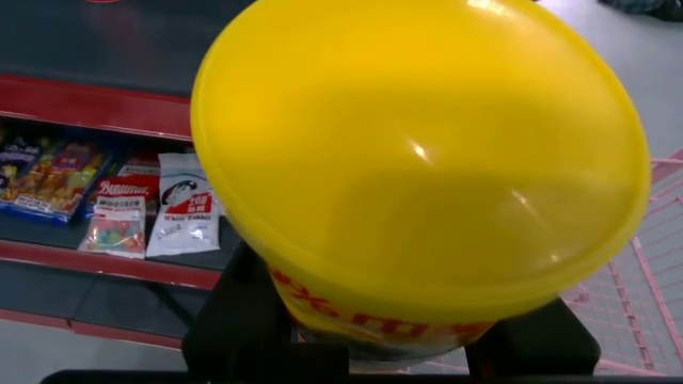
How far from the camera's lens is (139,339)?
0.99 m

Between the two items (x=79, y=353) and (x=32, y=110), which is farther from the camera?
(x=79, y=353)

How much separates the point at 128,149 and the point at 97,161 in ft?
0.23

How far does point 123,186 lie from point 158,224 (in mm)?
115

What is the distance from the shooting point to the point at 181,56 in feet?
1.16

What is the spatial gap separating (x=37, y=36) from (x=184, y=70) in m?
0.17

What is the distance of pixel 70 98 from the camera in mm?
326

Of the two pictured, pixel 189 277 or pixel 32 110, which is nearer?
pixel 32 110

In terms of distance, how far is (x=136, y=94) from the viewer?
0.32m

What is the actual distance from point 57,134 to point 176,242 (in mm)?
410

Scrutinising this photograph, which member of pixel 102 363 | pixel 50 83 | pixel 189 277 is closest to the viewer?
pixel 50 83

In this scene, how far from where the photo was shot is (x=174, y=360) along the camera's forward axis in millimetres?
993

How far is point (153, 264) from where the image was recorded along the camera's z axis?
2.160 feet

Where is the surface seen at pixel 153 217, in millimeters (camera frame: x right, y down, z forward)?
(-360, 43, 685)

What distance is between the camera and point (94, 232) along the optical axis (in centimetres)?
66.7

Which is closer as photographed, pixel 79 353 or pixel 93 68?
pixel 93 68

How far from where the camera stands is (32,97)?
1.081 feet

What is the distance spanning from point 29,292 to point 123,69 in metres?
1.02

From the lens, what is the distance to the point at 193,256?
2.182ft

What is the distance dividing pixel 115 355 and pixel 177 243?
0.57m

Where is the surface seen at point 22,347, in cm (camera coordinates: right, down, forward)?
(-87.0, 42.0, 98.1)

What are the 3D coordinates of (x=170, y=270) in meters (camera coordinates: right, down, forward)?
(-0.315, 0.142, 0.662)

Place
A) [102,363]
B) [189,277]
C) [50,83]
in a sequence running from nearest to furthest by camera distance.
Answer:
1. [50,83]
2. [189,277]
3. [102,363]
